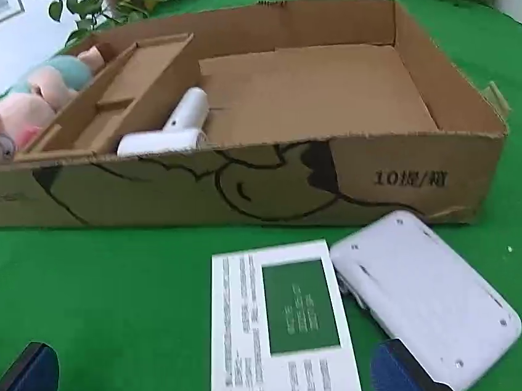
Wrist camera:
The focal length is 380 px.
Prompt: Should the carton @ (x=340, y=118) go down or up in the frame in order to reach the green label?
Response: Down

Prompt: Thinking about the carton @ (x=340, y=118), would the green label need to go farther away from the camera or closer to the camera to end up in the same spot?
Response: Farther

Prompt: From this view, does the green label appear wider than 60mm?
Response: No

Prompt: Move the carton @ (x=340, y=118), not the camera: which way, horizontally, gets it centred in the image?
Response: Left

